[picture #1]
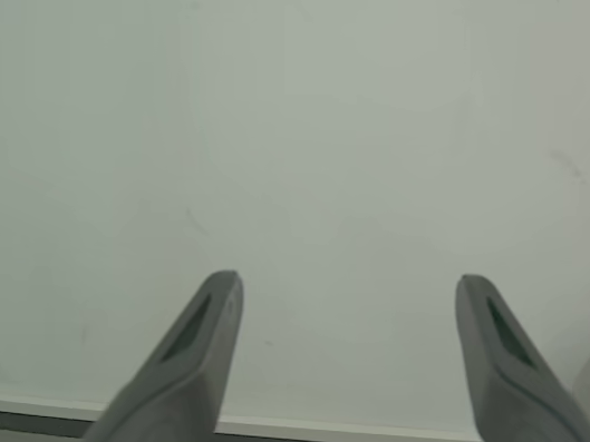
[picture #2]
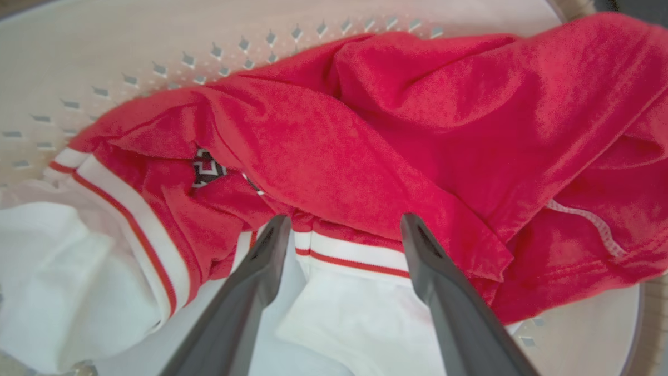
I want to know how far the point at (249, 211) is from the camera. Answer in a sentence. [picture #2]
The point at (249, 211) sits about 15.7 centimeters away.
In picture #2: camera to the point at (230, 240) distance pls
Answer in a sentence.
The camera is 16.0 centimeters from the point at (230, 240).
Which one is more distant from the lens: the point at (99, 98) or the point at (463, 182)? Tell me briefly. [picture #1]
Probably the point at (99, 98).
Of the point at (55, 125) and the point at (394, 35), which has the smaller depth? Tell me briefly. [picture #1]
Should be the point at (394, 35).
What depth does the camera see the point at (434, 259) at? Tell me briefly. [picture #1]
About 60.7 centimeters from the camera.
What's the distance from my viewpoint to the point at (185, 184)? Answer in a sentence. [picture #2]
It's about 15.9 centimeters away.
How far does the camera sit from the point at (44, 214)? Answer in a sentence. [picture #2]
Its depth is about 11.5 centimeters.
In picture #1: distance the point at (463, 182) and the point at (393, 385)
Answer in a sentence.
That's roughly 28.5 centimeters.
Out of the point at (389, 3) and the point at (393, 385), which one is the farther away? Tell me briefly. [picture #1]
Looks like the point at (393, 385).
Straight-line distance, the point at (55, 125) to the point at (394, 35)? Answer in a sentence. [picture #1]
That's roughly 41.3 centimeters.
